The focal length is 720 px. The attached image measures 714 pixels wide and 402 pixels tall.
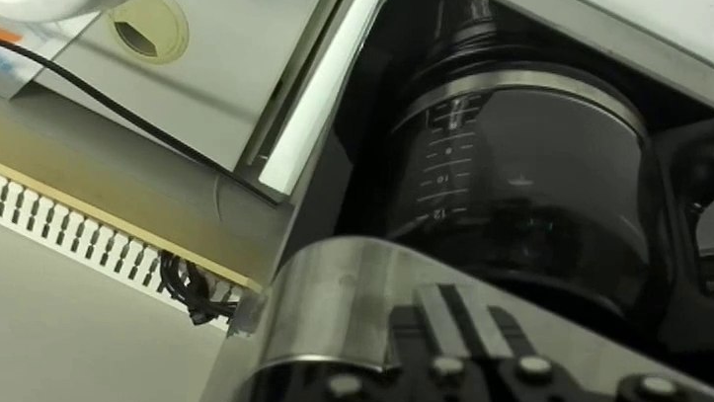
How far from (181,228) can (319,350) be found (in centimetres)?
40.8

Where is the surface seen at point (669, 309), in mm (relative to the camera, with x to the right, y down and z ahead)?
(115, 41, 272)

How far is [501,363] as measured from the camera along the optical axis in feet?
0.44

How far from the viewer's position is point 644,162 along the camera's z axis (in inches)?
12.48

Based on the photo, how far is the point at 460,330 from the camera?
0.480 feet

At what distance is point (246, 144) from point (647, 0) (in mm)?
363

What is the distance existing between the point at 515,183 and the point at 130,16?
1.348ft

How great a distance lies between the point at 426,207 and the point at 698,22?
0.631 ft

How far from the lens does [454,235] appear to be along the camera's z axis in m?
0.28

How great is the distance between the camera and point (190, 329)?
1.883 feet

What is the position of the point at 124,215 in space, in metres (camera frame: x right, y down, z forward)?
(-0.177, 0.011, 0.543)

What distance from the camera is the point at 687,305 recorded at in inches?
10.65

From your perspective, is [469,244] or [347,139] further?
[347,139]

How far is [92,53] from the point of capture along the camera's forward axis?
2.031ft

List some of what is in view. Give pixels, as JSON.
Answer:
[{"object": "silver band", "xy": [324, 298]}]

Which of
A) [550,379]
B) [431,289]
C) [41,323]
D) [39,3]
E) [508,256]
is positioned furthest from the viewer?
[41,323]

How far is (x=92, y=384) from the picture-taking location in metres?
0.52

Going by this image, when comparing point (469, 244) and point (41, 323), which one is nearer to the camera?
point (469, 244)
